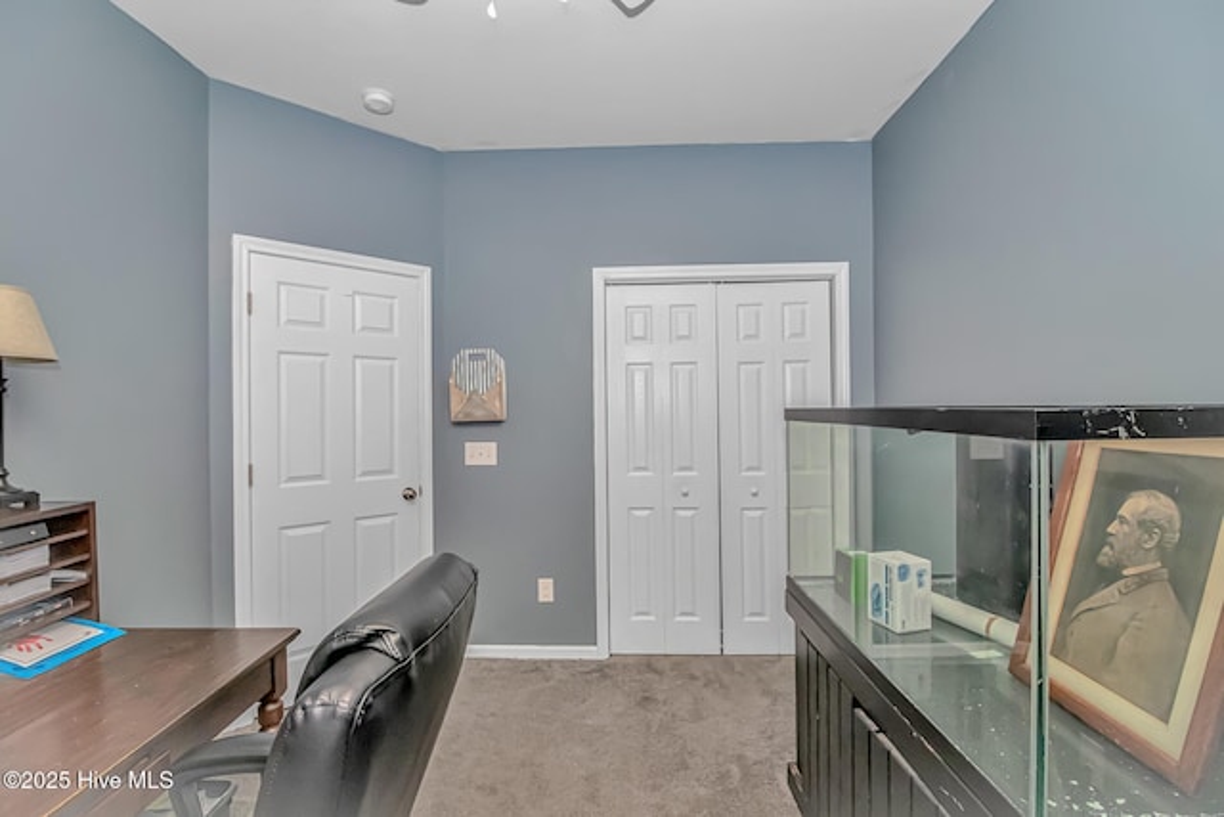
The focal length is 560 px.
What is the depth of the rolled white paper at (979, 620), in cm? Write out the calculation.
Endpoints: (930, 600), (1017, 637)
Actual size ≈ 20.6 cm
Size in pixels = √((1017 - 930)² + (637 - 600)²) = 95 px
Distance = focal length · actual size / size in pixels = 560 · 20.6 / 95 = 121.4 cm
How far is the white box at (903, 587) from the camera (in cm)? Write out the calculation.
Endpoints: (899, 550), (899, 634)
Actual size ≈ 20.7 cm
Size in pixels = 634 - 550 = 84 px
Distance = focal length · actual size / size in pixels = 560 · 20.7 / 84 = 138.0 cm
